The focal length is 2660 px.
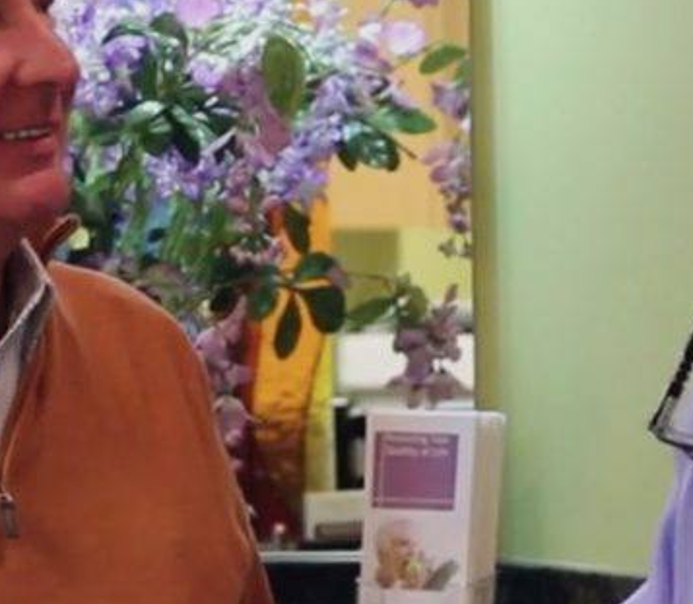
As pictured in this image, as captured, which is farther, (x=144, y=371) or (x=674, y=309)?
(x=674, y=309)

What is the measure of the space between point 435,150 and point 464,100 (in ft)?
0.21

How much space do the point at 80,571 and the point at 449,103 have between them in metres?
1.22

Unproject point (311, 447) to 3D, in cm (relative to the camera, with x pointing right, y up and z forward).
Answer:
(-4, -16, 294)

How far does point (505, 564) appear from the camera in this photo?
2770mm

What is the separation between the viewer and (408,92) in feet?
9.49

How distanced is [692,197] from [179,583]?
926mm

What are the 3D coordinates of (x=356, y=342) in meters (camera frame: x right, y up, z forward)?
(0.01, -0.04, 2.93)

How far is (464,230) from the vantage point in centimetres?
288

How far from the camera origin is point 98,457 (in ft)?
5.94

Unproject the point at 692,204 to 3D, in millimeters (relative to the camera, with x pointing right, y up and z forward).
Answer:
(332, 93, 2556)

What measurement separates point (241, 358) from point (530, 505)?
369 millimetres

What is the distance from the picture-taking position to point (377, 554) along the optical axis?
2.72 metres

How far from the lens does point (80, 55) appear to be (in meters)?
2.77

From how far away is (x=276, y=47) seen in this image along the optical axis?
278 cm

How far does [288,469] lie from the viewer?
294 centimetres

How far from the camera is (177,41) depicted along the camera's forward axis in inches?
110

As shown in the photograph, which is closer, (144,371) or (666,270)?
(144,371)

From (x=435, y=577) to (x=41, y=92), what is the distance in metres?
1.05

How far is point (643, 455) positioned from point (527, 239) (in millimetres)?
301

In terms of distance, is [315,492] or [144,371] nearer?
[144,371]
